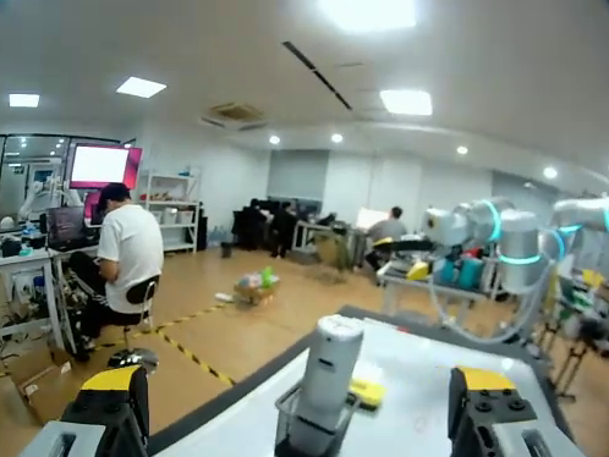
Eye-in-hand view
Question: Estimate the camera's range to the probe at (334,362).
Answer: Roughly 0.21 m from the viewpoint.

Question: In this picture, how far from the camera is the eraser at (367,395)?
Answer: Roughly 0.34 m from the viewpoint.

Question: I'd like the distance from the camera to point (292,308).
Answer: About 2.75 m.

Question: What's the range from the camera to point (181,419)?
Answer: It's 0.26 m away.

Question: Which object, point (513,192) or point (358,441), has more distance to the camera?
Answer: Point (513,192) is deeper.

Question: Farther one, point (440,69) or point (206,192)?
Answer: Point (206,192) is deeper.

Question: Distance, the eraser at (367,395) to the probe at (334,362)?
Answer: approx 0.21 m

